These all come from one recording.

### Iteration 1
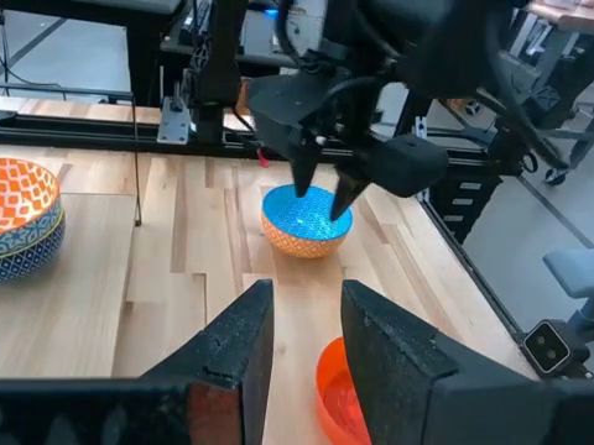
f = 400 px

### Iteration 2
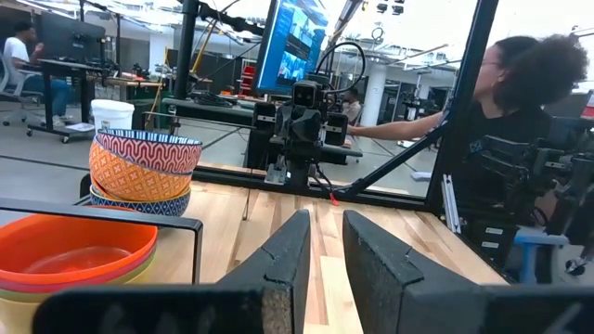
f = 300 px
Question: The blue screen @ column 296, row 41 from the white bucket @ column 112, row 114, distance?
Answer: ~316.2 cm

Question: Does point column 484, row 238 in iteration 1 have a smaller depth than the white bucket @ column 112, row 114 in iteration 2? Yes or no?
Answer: Yes

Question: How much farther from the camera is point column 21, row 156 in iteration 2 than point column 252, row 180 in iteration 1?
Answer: 238.5 cm

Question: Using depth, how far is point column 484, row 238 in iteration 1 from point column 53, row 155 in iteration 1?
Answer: ~212.3 cm

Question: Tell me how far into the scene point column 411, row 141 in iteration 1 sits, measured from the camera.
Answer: ~31.3 cm

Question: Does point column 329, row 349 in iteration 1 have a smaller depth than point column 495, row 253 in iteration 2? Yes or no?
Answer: Yes

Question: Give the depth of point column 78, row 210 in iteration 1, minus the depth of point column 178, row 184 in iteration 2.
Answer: 9.8 cm

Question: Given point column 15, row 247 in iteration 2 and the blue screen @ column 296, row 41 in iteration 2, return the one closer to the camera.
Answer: Point column 15, row 247 in iteration 2

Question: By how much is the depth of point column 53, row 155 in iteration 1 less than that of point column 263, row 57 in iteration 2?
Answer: 38.7 cm

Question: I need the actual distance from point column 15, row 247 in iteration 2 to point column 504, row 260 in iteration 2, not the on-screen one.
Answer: ~98.9 cm

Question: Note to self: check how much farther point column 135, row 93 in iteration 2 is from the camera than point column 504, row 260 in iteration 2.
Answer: ~371.8 cm

